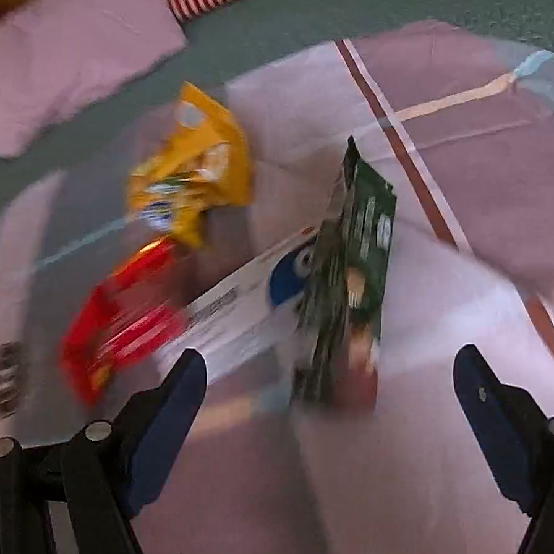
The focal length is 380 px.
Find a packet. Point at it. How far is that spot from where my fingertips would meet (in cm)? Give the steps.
Where the fingertips would meet: pixel (337, 356), depth ≈ 12.9 cm
Packet: pixel (346, 282), depth ≈ 17.9 cm
Forward = object depth − fingertip depth = 17.9 − 12.9 = 5.0 cm
Right of the fingertips ≈ 0.5 cm
Down from the fingertips ≈ -2.2 cm
Distance = √(forward² + right² + down²) = √(5.0² + 0.5² + (-2.2)²) = 5.5 cm
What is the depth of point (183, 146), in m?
0.260
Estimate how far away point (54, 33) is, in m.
0.534
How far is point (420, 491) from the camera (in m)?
0.155
